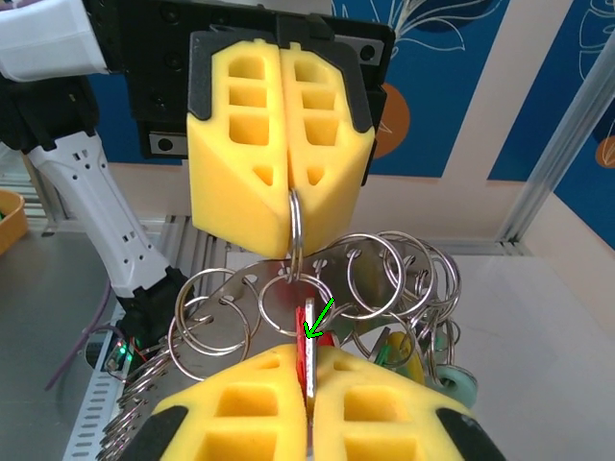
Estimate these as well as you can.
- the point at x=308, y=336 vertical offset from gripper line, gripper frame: 2.0 centimetres up.
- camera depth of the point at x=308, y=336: 7.5 centimetres.
